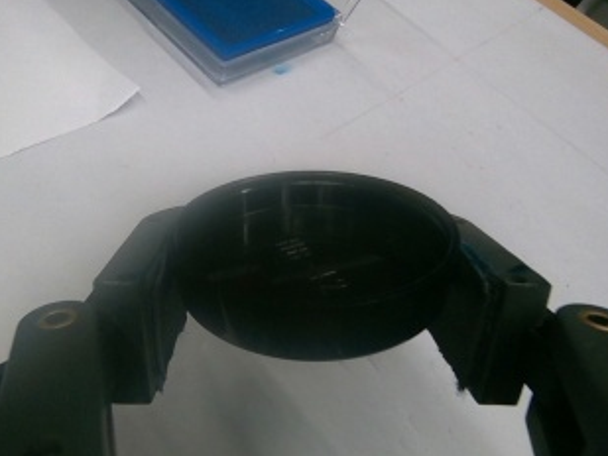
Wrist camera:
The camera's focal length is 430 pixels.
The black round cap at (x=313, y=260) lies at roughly 8.6 cm from the camera.
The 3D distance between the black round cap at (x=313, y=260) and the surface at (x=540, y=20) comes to 36.2 cm.
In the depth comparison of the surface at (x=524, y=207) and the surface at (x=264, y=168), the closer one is the surface at (x=264, y=168).
